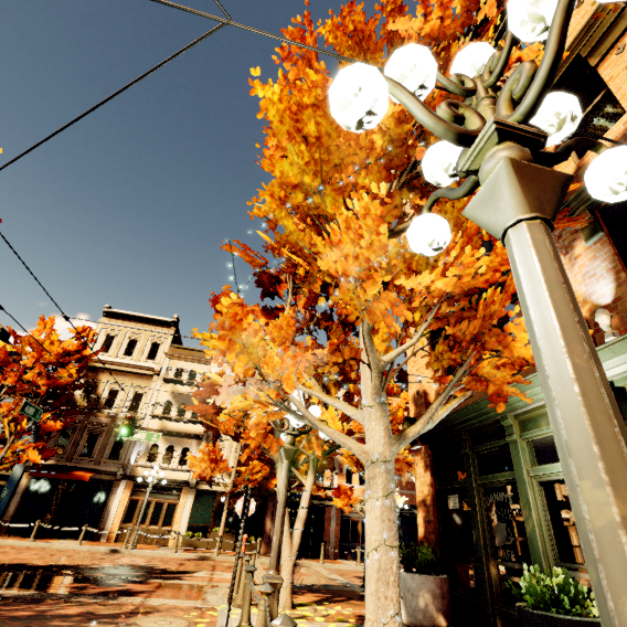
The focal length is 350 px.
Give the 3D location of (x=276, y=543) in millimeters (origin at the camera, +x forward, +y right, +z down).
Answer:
(5559, -545, 3475)

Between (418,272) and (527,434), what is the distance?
4069mm

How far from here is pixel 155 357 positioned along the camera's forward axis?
87.9 feet

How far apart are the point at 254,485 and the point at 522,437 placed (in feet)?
55.8

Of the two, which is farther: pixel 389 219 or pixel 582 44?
pixel 582 44

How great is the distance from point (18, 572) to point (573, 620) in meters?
13.3

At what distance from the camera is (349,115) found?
1340 millimetres

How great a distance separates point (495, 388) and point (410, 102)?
3.17 meters

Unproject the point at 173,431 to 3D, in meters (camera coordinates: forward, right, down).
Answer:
(24.72, -9.38, 7.87)

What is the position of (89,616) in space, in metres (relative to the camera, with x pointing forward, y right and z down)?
(6.83, -4.02, 5.45)

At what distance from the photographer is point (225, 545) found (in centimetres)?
2150

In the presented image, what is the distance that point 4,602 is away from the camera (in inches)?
290

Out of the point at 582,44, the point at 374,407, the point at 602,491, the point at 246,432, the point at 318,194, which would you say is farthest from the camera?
the point at 246,432

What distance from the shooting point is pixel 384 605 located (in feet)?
10.5

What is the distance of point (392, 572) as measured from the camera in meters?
3.31

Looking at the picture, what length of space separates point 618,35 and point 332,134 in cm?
556

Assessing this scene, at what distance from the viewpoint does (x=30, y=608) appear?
7.04 m

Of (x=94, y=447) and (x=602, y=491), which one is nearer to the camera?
(x=602, y=491)

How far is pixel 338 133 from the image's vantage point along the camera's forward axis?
3953mm

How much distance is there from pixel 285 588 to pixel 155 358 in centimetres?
2198

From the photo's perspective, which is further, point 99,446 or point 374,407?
point 99,446

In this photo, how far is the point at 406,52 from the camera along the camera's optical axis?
1.49 meters

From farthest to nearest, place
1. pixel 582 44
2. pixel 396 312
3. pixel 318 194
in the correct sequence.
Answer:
pixel 582 44 → pixel 318 194 → pixel 396 312
